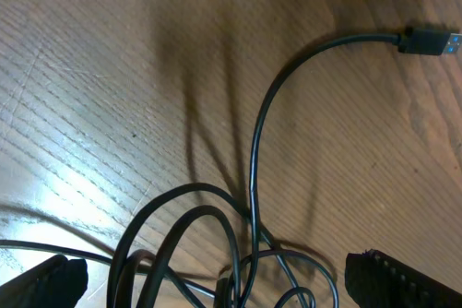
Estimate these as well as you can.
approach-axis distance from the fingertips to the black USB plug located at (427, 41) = 0.131 metres
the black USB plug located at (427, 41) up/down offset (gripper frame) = 0.061 metres up
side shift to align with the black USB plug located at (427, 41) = 0.132 metres to the right
